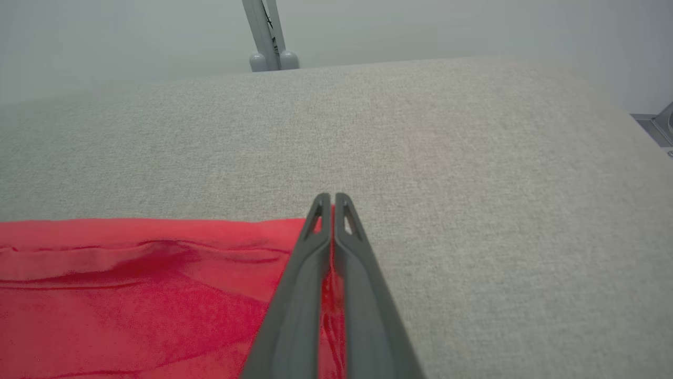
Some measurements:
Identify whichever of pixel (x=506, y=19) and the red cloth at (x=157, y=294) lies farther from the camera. pixel (x=506, y=19)
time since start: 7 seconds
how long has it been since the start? it's been 7 seconds since the start.
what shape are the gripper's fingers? long and tapered, narrowing toward the tips
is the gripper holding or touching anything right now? it looks like the gripper's tips are at the corner of the red cloth, though it's hard to tell if they're gripping it.
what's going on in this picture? a gripper with two grey fingers reaches over a red cloth lying on a grey textured surface, with part of another grey device at the far edge.
